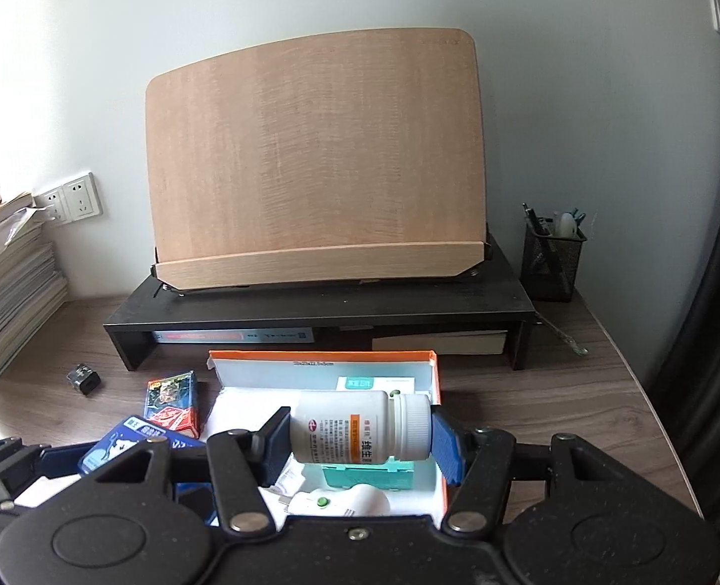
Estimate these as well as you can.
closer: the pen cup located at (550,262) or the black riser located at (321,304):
black riser
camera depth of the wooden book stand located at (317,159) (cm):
37.1
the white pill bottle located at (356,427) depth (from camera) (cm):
12.1
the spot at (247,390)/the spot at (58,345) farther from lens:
spot at (58,345)
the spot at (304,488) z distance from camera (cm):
26.6
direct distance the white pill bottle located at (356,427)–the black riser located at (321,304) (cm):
25.3
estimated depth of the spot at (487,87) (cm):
41.8
